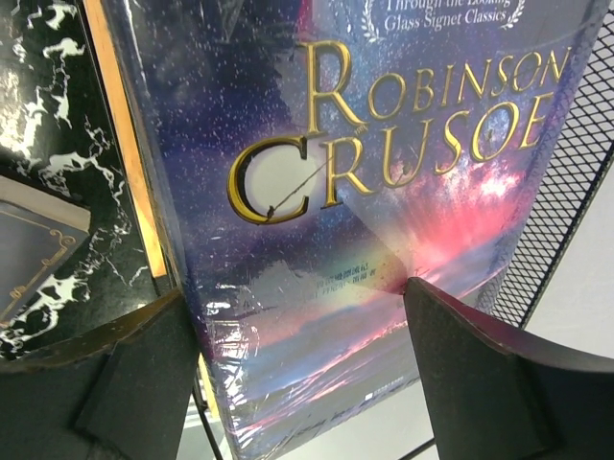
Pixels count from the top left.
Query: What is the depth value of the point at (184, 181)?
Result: 8.2 centimeters
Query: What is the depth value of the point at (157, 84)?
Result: 7.0 centimeters
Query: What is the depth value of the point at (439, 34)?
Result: 9.5 centimeters
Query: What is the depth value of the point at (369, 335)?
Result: 14.8 centimeters
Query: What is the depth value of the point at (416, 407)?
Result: 38.6 centimeters
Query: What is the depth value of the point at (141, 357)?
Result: 8.8 centimeters
